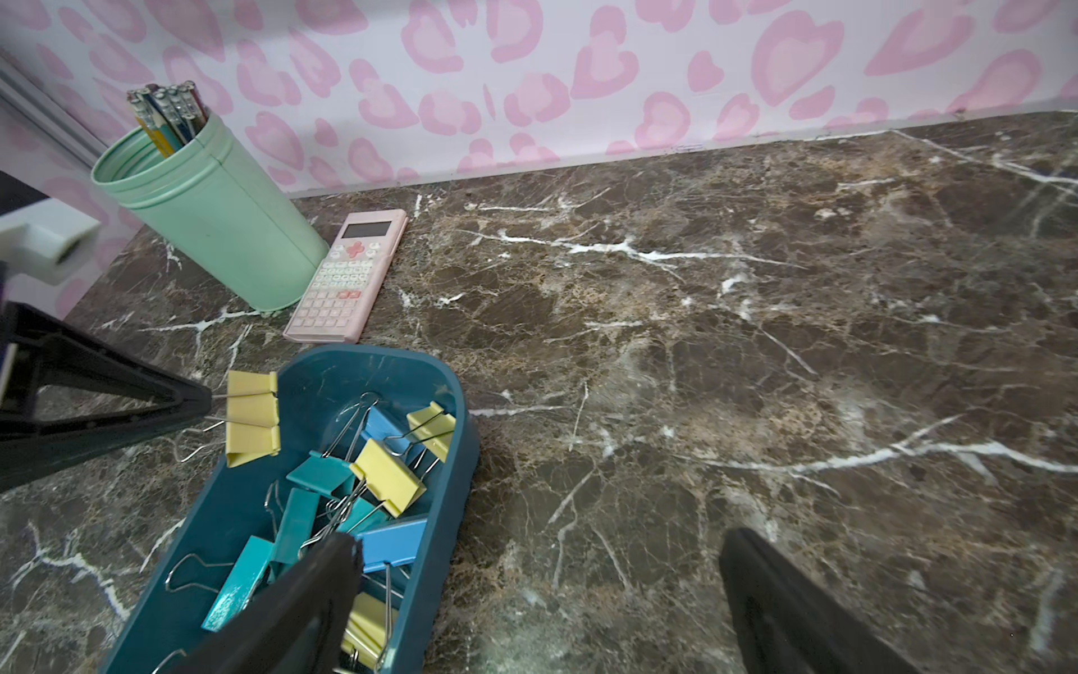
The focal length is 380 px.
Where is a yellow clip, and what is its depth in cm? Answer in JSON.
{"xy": [394, 485], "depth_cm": 26.5}
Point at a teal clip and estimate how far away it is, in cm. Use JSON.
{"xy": [323, 473], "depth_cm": 28.4}
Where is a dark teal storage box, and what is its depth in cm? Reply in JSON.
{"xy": [327, 377], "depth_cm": 30.2}
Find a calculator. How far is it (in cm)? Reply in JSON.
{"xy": [334, 307], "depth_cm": 37.8}
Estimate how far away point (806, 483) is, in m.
0.233
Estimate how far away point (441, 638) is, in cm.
23.3
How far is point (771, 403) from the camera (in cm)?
26.0
